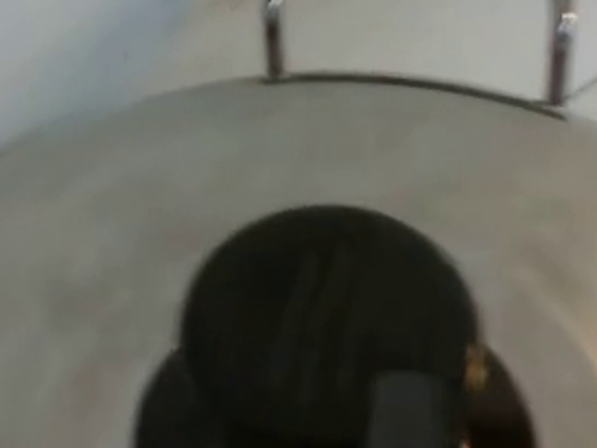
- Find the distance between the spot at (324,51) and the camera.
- 0.361 metres.
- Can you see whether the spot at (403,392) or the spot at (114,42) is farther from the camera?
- The spot at (114,42).
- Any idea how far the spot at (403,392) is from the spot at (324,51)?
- 0.261 metres.
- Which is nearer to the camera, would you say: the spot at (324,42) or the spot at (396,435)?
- The spot at (396,435).
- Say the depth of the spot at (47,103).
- 0.311 metres.
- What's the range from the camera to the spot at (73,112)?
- 0.317 metres.
